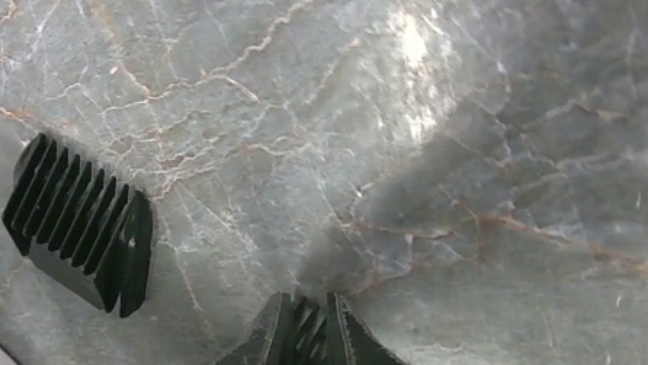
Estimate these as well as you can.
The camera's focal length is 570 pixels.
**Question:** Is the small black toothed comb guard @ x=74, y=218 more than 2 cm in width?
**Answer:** Yes

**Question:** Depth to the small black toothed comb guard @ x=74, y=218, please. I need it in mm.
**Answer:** About 168 mm.

